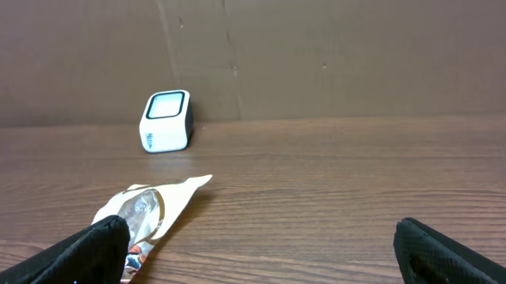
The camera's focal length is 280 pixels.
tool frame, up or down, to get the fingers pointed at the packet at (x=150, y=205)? The gripper should go down.
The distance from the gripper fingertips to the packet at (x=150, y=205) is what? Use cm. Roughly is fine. I estimate 28 centimeters.
